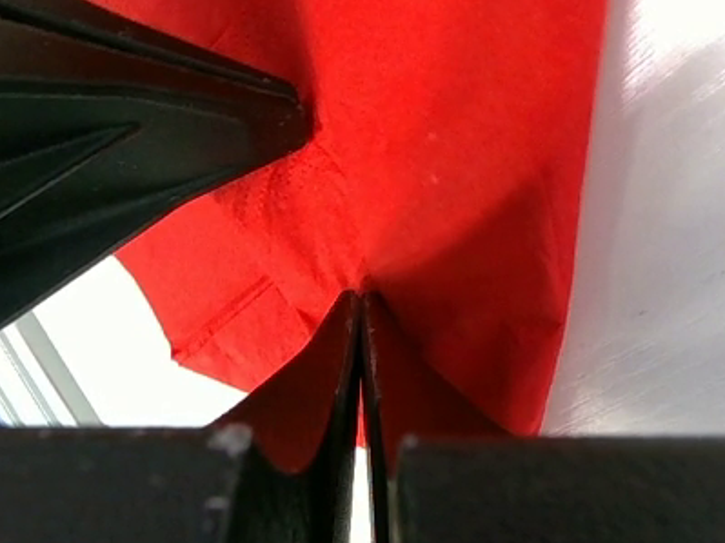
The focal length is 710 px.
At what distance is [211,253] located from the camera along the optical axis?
174mm

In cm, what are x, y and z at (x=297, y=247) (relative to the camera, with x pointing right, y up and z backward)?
(-1.4, 0.5, -15.3)

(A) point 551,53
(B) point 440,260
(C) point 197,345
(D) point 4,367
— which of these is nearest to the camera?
(A) point 551,53

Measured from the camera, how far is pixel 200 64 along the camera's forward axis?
126mm

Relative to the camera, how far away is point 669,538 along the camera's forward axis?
1.21 inches

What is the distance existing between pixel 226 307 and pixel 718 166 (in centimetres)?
11.7

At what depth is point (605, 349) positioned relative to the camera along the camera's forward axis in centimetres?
12.5

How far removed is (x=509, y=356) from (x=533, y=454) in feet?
0.322

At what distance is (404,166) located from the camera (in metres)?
0.126

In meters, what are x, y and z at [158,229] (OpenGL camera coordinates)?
(-0.053, 0.011, -0.186)

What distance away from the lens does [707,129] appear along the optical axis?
4.00 inches

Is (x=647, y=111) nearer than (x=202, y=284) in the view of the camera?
Yes

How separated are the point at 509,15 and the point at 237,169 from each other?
60 millimetres

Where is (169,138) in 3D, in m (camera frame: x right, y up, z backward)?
(-0.034, 0.023, -0.124)

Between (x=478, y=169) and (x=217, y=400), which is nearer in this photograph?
(x=478, y=169)

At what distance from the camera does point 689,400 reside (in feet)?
0.390

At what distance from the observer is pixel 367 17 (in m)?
0.120

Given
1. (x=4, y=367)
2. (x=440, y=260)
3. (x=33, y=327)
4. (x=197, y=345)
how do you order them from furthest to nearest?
(x=4, y=367)
(x=33, y=327)
(x=197, y=345)
(x=440, y=260)

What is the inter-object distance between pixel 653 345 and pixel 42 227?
0.110 meters

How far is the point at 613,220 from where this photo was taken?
0.378 ft

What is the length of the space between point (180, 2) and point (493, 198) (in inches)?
3.35

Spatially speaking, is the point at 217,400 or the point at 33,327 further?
the point at 33,327

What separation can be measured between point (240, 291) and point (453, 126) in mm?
76
